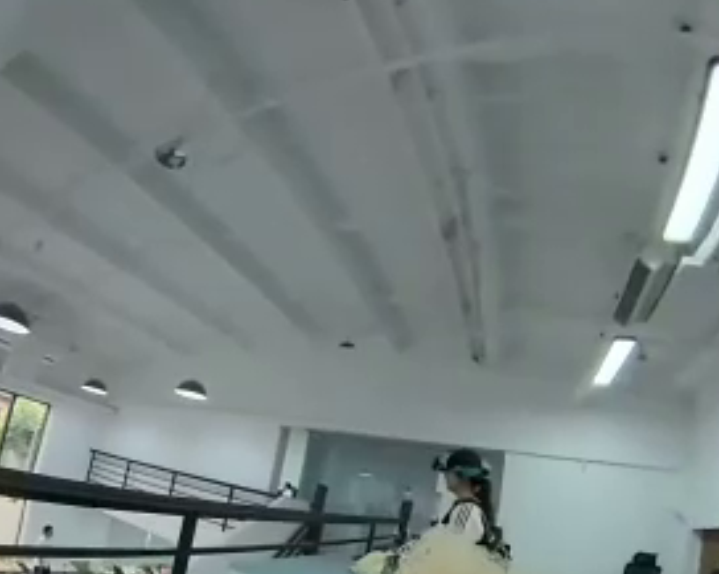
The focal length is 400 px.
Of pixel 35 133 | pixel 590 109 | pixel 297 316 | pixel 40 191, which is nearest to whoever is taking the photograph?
pixel 590 109

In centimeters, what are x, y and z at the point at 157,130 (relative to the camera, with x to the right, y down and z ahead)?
(-156.4, -135.8, 306.9)

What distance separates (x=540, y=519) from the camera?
13.986 ft

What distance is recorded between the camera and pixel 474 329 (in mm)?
4683

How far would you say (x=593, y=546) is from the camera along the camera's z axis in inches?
154.76

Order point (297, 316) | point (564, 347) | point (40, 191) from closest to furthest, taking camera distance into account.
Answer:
point (40, 191)
point (564, 347)
point (297, 316)

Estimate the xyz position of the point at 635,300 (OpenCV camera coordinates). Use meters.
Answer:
(1.944, -0.008, 2.696)

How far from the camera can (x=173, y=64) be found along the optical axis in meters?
2.565

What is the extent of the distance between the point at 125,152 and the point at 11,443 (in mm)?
5166

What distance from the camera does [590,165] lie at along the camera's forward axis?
2674 millimetres

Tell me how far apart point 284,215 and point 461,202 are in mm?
1715

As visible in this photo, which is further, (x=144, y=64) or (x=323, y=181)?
(x=323, y=181)

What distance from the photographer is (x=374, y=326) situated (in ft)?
18.634

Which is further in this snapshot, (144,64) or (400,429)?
(400,429)

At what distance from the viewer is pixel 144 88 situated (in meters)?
2.716

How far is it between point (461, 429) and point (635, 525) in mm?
2510

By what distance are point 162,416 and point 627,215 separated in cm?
682.7

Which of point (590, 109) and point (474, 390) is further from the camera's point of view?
point (474, 390)

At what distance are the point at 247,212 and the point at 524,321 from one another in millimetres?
3216

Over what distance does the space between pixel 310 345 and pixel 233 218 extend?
283.0 centimetres

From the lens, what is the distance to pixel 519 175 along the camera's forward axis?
9.556 feet

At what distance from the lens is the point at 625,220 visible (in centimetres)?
298.9

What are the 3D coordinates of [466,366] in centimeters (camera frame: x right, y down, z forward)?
(150.3, 104.3, 552.4)
